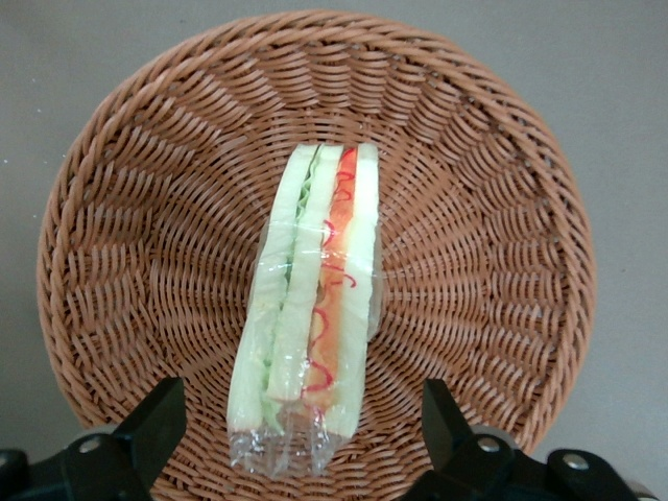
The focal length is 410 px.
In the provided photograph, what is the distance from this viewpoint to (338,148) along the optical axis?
0.219 meters

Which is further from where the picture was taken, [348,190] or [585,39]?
[585,39]

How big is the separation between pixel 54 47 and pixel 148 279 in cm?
14.7

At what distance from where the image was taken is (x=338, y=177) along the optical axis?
20.4cm

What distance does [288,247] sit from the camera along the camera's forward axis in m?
0.180

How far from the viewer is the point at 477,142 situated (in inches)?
8.57

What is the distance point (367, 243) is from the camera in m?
0.184

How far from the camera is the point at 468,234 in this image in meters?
0.249

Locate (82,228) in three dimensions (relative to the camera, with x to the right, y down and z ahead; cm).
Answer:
(-13.4, -1.5, 21.3)

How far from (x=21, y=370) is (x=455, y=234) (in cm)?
29.9

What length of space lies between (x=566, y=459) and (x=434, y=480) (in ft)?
0.119

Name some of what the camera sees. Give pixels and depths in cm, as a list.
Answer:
- wrapped triangular sandwich (313, 313): 16.2 cm

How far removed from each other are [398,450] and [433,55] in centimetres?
23.3

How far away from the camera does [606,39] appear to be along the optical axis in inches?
9.64

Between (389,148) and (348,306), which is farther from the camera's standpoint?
(389,148)

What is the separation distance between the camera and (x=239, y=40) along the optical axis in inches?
7.50

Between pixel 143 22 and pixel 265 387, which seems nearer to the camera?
pixel 265 387

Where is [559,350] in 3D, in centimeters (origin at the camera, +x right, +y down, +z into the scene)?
(11.9, 5.0, 21.5)
